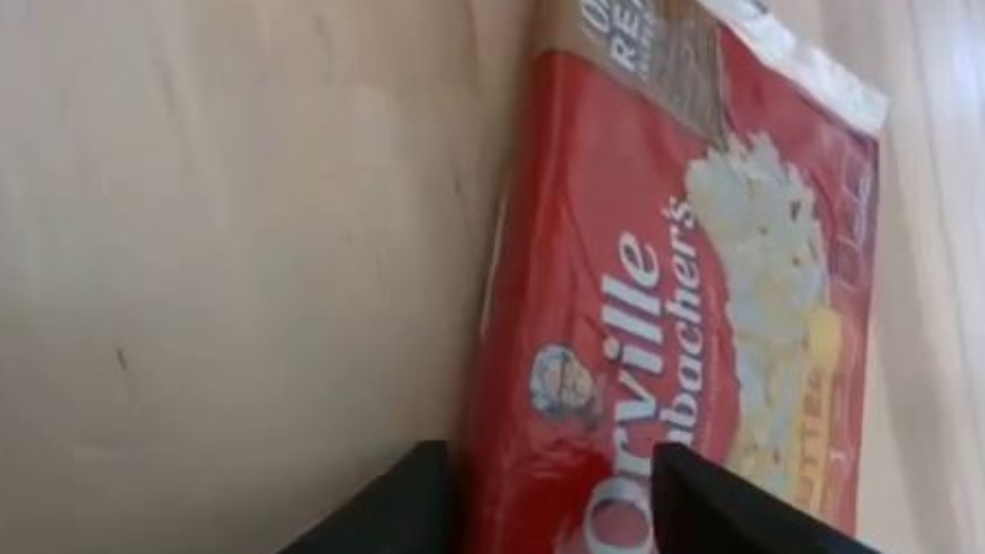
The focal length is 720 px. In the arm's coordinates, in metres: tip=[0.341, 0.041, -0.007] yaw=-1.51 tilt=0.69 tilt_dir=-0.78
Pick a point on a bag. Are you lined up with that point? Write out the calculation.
Bag: pixel (692, 325)
Spot straight below the gripper: (559, 468)
Offset right in the picture ≈ 0.024 m
Offset up in the picture ≈ 0.024 m
Picture right, in the arm's axes = (cos(yaw), sin(yaw)) = (cos(-1.51), sin(-1.51)) = (0.061, -0.998)
Picture up, in the arm's axes = (-sin(yaw), cos(yaw)) = (0.998, 0.061)
Move = offset right × picture right + offset up × picture up = 0.024 × (0.061, -0.998) + 0.024 × (0.998, 0.061) = (0.025, -0.022) m
Goal = tip + move = (0.341, 0.041) + (0.025, -0.022) = (0.366, 0.019) m
Distance to move = √(0.025² + (-0.022)²) = 0.033 m
Lined up (within 0.02 m)? 0.033 ≥ 0.02, so no
